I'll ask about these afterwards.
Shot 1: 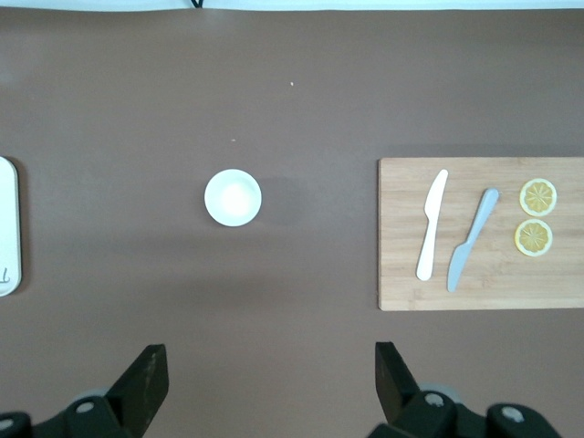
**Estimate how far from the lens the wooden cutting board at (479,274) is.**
0.548 meters.

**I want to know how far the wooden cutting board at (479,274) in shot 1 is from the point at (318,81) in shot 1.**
0.392 meters.

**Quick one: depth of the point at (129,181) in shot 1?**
0.555 meters.

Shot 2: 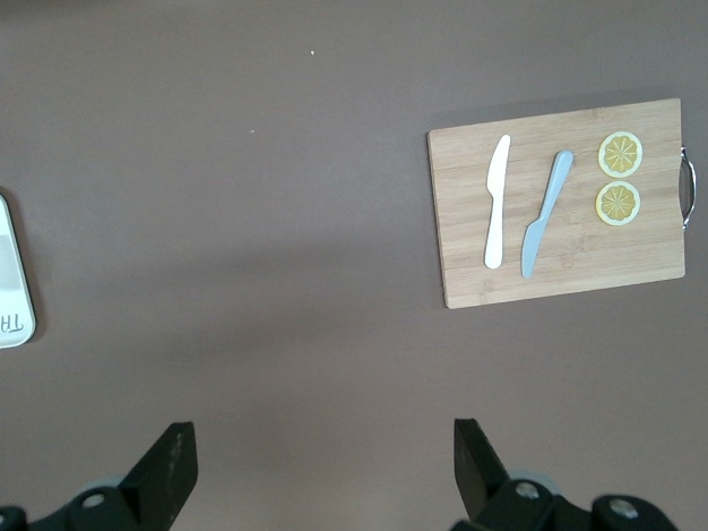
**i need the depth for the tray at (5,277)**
0.595 meters.

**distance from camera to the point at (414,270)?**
0.599 meters.

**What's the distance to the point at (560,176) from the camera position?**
0.569 meters.

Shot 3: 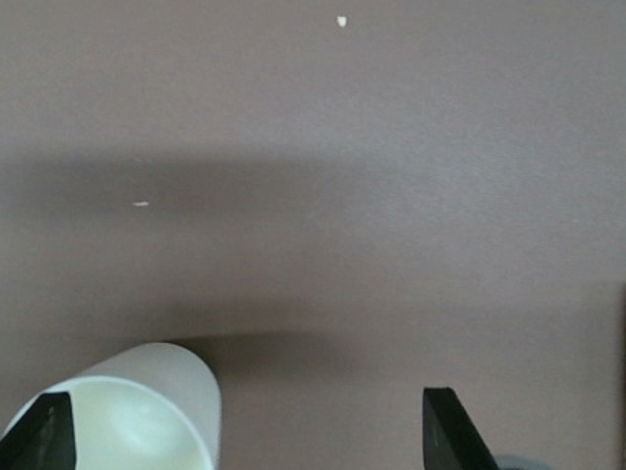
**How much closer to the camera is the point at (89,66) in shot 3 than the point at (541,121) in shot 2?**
0.292 meters.

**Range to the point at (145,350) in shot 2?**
0.611 meters.

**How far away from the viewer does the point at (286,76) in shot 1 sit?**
0.550 meters.

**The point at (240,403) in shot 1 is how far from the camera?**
0.565 meters.

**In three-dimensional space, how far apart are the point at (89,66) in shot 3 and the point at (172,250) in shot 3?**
0.096 meters.

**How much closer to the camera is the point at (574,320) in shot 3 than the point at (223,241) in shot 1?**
0.278 meters.

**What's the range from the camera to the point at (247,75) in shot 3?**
0.271 meters.

